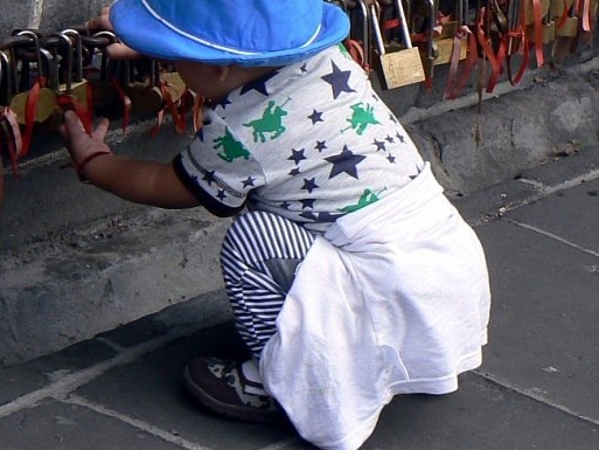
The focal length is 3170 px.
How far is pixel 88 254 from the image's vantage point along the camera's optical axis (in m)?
6.45

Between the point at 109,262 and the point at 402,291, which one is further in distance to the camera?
the point at 109,262

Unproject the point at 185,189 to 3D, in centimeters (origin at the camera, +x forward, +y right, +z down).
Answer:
(548, -20, -6)

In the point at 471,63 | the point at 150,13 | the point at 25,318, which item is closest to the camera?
the point at 150,13

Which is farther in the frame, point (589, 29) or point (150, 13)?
point (589, 29)

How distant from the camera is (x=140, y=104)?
620 cm

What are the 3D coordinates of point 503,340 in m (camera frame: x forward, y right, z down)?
(6.40, 0.41, 0.23)

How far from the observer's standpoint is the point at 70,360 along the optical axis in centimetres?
598

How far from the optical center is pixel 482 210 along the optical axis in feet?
24.6

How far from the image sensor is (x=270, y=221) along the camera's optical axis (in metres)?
5.46

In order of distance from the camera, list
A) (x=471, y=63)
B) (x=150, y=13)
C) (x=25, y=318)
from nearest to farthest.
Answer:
(x=150, y=13) → (x=25, y=318) → (x=471, y=63)

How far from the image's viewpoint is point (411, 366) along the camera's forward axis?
553 cm

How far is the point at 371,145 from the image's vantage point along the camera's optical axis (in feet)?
17.7

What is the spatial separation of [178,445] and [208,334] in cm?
80

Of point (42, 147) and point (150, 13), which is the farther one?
point (42, 147)

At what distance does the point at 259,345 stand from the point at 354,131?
1.46 ft

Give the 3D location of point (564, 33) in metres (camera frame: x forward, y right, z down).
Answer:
(7.80, 0.65, -0.47)

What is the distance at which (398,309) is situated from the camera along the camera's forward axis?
5.42 m

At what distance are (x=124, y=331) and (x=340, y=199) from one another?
0.97 metres

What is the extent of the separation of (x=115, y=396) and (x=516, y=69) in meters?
2.74

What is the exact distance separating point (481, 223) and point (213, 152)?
2125 millimetres

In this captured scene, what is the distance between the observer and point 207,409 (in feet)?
18.7

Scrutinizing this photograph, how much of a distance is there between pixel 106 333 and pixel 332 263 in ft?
3.10
